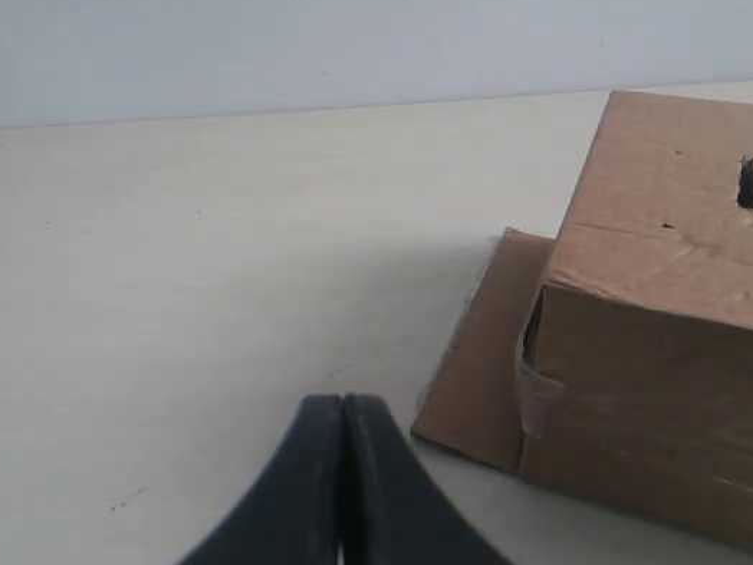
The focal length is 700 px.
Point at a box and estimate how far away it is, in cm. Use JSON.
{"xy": [668, 334], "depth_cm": 25.2}
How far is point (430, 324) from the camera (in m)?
0.410
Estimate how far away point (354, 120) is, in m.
0.652
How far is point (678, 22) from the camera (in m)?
0.626
